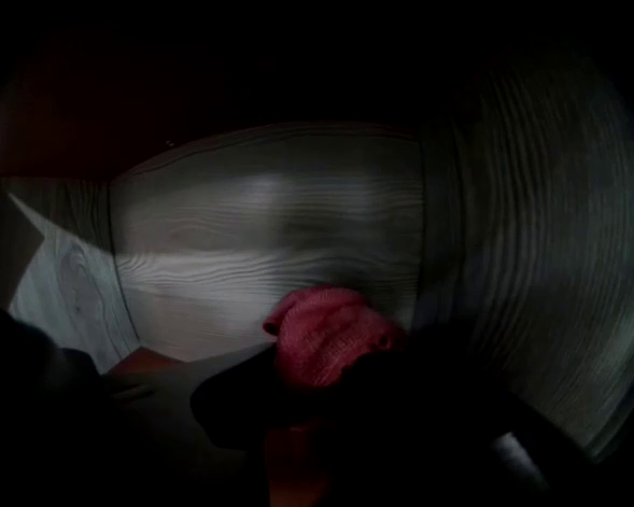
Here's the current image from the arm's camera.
> What's the distance to the crumpled red cloth @ (329, 334) from the camera position? A rough figure will do.
It's roughly 3 inches from the lens.
> is the camera less than 9 inches away from the pale grey wood-grain back wall @ (267, 244)
True or false?
true
> The point at (300, 356) is how far from the camera? A rough figure will do.
Close to 3 inches.
> Between the point at (375, 180) and the point at (187, 332), which is nearer the lens?
Looks like the point at (375, 180).
> What's the camera depth reading for the point at (259, 237)? A rough figure will do.
Its depth is about 4 inches.
> Find the distance between the crumpled red cloth @ (329, 334) and the pale grey wood-grain back wall @ (267, 244). A rough figure will do.
About 3 inches apart.
